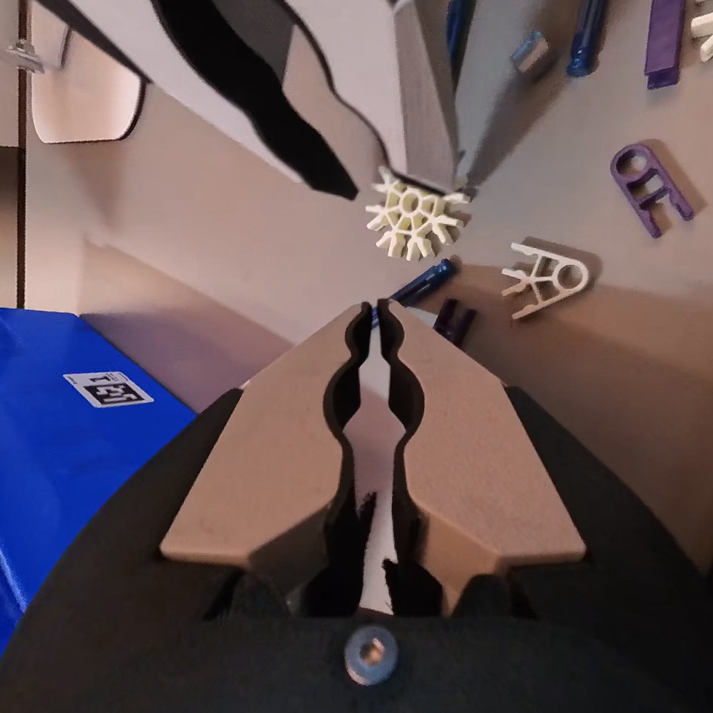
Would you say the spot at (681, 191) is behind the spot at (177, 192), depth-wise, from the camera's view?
No
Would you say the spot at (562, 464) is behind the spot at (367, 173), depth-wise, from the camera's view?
No
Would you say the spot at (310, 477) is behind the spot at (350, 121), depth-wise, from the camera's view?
No
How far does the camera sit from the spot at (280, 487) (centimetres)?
7.4 centimetres
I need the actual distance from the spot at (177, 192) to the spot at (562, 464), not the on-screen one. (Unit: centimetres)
23.9 centimetres
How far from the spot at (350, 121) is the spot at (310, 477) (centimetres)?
14.3 centimetres
